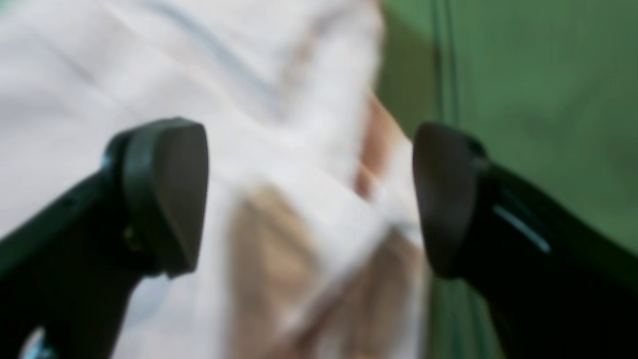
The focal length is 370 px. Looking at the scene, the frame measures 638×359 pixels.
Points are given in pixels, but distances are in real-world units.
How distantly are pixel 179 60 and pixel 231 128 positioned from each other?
0.133 ft

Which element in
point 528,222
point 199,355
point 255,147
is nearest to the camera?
point 528,222

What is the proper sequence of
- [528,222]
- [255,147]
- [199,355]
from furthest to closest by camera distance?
1. [255,147]
2. [199,355]
3. [528,222]

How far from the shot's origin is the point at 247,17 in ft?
0.543

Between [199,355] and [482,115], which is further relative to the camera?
[482,115]

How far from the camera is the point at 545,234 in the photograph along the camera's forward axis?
0.062 meters

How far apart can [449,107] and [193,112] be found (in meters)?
0.110

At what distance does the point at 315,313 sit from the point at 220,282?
0.112 feet

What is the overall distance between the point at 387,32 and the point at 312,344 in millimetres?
137

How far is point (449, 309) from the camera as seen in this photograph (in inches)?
5.50

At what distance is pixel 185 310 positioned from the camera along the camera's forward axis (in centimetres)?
12.5

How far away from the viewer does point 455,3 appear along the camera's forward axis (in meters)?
0.177

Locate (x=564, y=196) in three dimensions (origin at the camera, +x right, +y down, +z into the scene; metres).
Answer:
(0.100, 0.007, 0.152)

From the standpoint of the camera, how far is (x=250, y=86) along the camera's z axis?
15.6cm

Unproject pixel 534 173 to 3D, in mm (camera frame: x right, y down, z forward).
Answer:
(89, -2, 155)

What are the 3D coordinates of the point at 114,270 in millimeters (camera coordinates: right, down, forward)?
(-40, 18, 71)

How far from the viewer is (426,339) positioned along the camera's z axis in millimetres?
137

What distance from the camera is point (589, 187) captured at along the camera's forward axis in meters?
0.153

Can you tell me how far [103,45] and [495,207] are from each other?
0.164m

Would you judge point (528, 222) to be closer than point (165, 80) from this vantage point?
Yes

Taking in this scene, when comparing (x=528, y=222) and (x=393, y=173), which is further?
(x=393, y=173)

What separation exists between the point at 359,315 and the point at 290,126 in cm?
7.8

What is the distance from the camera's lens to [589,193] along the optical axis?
15.2cm
